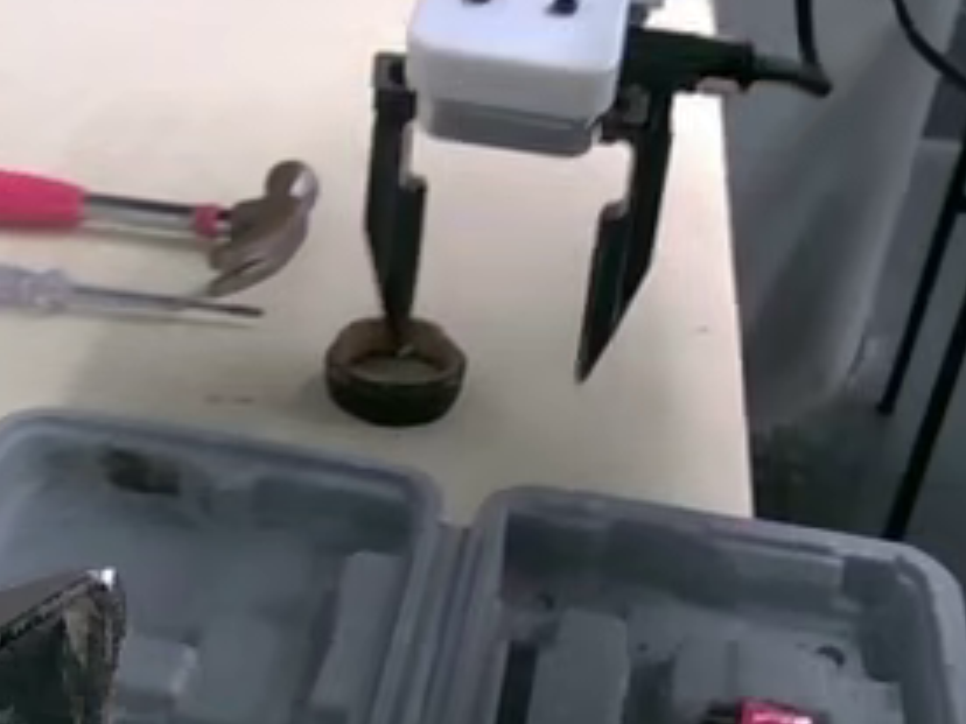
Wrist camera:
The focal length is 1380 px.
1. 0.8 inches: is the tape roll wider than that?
Yes.
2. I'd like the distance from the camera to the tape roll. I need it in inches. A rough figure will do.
16 inches.
